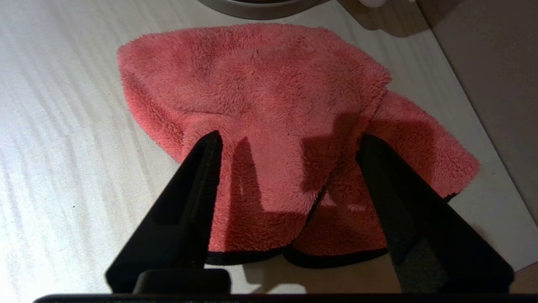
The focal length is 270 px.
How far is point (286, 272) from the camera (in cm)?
16.8
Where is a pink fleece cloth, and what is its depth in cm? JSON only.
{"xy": [271, 83], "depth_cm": 12.8}
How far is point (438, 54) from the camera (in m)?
0.185
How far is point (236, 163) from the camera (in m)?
0.138
